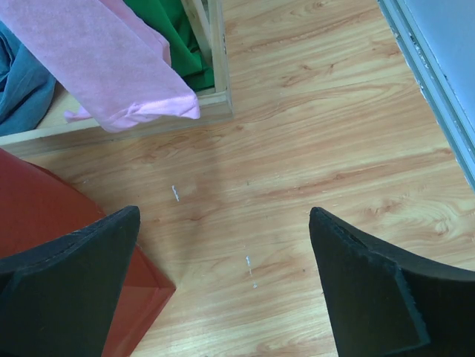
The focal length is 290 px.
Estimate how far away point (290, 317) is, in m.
0.349
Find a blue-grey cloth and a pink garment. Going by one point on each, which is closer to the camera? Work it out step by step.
Blue-grey cloth: pixel (27, 83), depth ≈ 45.3 cm
Pink garment: pixel (109, 59), depth ≈ 19.7 cm
Comparison: 19.7 < 45.3
Closer: pink garment
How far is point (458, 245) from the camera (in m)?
0.340
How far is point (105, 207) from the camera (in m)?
0.440
